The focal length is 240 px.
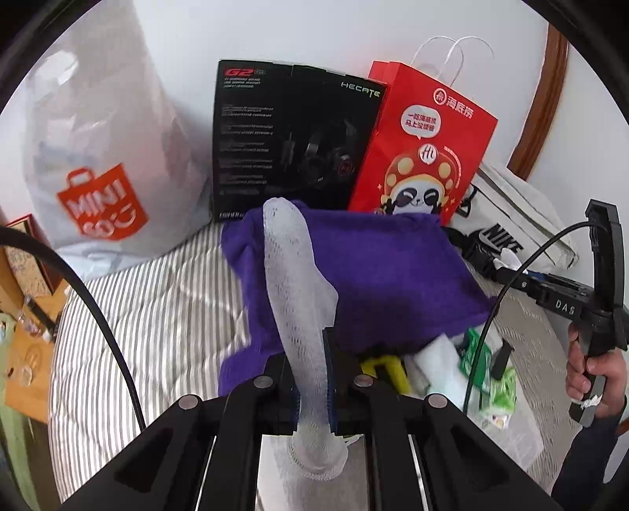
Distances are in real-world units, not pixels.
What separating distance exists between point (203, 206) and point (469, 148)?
1.444 feet

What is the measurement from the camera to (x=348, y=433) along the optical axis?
63mm

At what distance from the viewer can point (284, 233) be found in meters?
0.112

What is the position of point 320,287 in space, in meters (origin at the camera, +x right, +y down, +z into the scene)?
(0.006, 0.008, 0.133)

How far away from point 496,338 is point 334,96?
16.41 inches

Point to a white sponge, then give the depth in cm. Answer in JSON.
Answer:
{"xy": [436, 353], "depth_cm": 21.4}

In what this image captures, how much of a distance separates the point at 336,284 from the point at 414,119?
261 mm

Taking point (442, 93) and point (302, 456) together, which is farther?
point (442, 93)

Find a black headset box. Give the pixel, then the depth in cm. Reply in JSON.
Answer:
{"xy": [291, 137], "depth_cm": 26.8}

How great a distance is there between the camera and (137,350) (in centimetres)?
19.7

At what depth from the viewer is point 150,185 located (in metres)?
0.189

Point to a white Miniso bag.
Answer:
(98, 157)

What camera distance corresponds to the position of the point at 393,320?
0.915 ft

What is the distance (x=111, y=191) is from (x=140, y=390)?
190 mm

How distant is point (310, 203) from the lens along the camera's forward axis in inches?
13.89

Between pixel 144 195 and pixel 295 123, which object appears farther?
pixel 295 123

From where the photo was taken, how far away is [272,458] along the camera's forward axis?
0.161 meters

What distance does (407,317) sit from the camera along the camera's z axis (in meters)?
0.286

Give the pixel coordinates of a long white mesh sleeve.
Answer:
(289, 267)

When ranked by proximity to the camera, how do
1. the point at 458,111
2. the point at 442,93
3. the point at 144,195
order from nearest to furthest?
the point at 144,195, the point at 442,93, the point at 458,111

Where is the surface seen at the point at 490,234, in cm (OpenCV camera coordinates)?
(35.7, -7.6, 37.7)

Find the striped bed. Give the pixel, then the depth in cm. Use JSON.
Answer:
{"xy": [157, 315], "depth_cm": 22.9}
